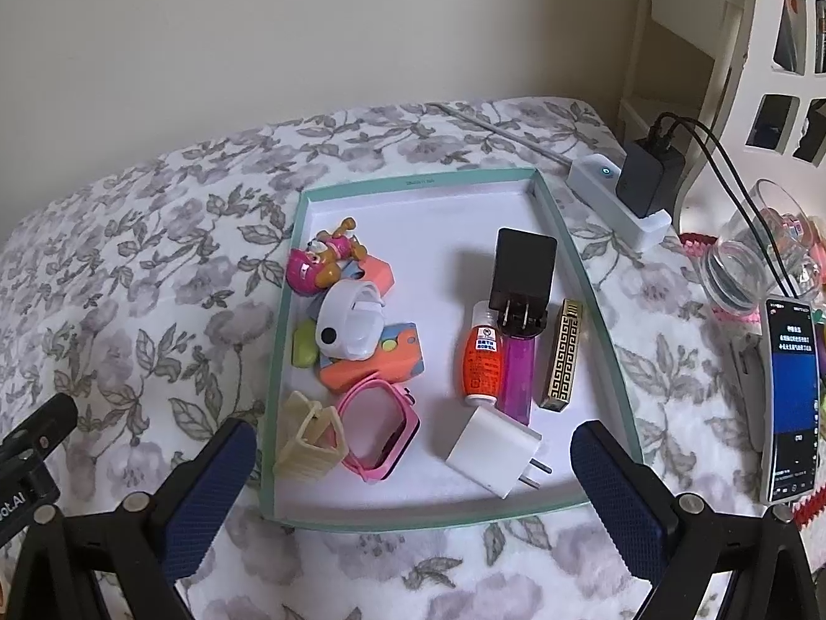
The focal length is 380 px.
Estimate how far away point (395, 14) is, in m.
0.402
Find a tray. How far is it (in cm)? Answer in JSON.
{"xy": [435, 226], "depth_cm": 34.1}
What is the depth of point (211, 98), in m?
0.473
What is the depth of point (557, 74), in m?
0.467
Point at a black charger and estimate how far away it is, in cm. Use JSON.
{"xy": [652, 164], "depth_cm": 25.0}
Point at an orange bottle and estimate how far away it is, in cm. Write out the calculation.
Position in the image: (484, 352)
Endpoints: (463, 353), (501, 353)
Size in pixels = 501 - 463 = 38 px
Real size: about 2.5 cm
Depth = focal length * real size / size in pixels = 380 * 2.5 / 38 = 25.0 cm
